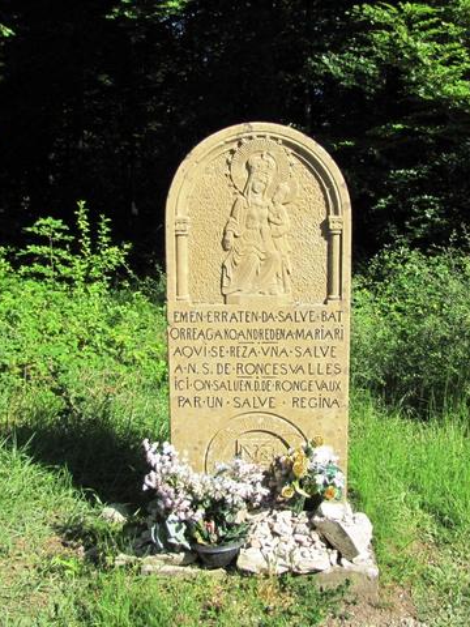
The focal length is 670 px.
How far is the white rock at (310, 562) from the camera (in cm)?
295.3
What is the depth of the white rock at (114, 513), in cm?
342.4
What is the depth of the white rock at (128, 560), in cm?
304.7
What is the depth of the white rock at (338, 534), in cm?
306.1
